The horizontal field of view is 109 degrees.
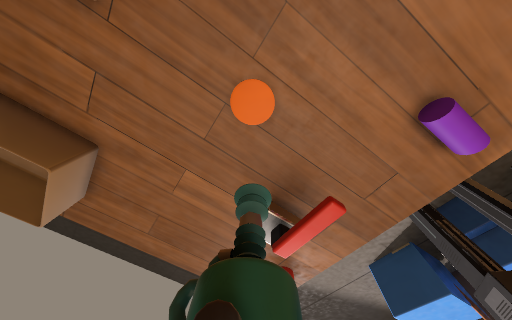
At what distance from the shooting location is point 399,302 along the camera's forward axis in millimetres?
1651

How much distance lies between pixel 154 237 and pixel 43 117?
0.504 m

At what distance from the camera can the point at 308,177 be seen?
0.548 meters

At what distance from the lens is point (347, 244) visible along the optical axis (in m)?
0.672

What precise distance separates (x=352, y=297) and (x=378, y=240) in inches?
42.58

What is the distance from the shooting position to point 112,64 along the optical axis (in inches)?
17.08

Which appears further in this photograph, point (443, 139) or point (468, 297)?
point (468, 297)

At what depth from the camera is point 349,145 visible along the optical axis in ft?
1.621

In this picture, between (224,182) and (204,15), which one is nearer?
(204,15)

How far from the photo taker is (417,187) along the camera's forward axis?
0.543m

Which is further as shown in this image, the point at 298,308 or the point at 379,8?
the point at 379,8

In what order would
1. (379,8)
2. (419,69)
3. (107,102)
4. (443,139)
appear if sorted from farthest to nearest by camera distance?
(107,102) → (443,139) → (419,69) → (379,8)

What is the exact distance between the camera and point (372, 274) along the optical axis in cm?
212.5

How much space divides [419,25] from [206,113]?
0.492 metres

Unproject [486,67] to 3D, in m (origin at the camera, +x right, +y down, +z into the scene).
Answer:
(0.495, -0.199, 0.394)

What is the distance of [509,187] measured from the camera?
1498mm

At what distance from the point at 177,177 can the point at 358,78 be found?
560 millimetres

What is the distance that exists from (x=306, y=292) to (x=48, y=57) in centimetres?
298.5

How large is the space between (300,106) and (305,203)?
31.2 centimetres

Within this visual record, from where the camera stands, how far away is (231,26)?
38.6 centimetres

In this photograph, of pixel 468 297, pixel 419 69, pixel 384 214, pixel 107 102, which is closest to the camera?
pixel 419 69

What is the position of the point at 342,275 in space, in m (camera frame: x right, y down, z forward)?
(1.021, 1.364, 2.166)

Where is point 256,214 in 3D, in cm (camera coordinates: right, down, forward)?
(0.0, 3.0, 10.3)
